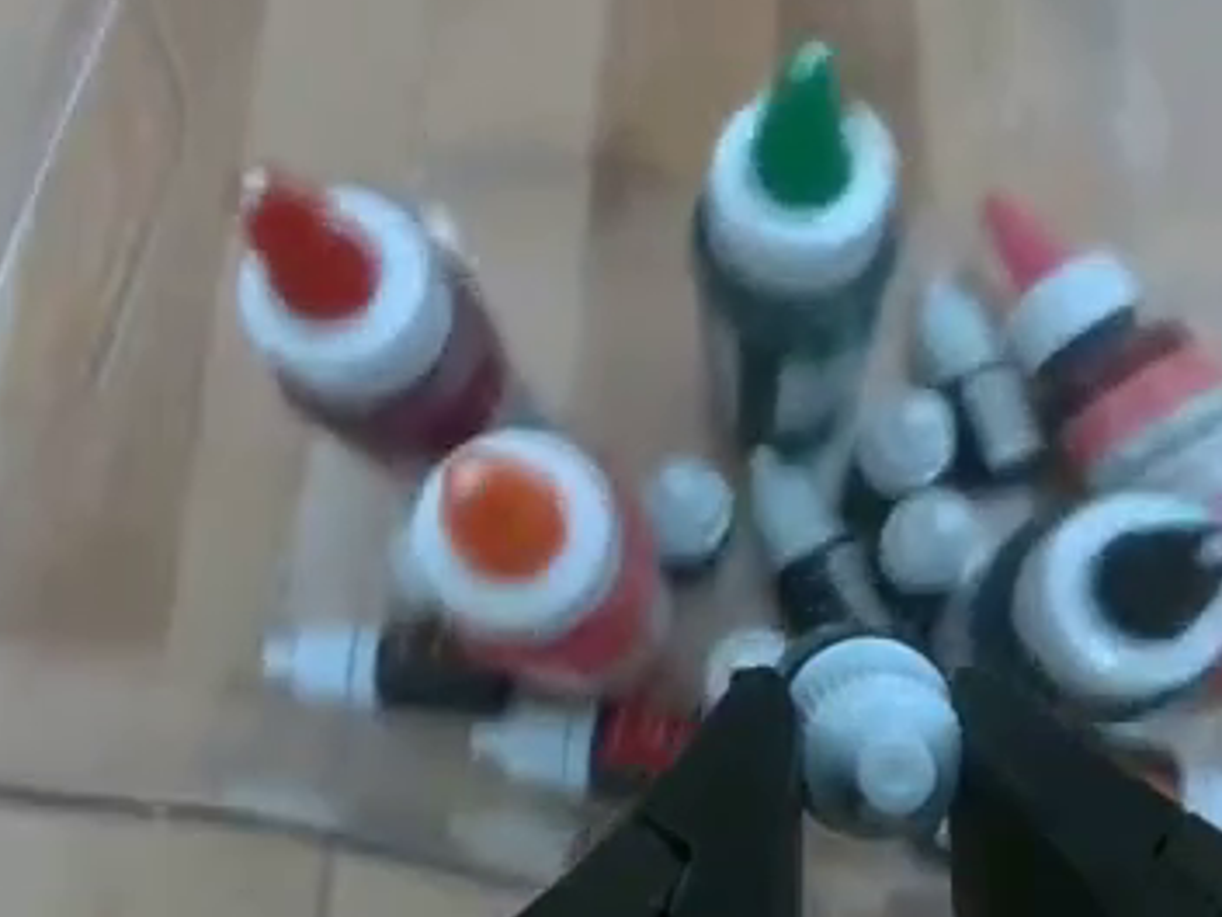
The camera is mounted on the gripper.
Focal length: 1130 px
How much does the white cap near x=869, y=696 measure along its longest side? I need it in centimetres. 2
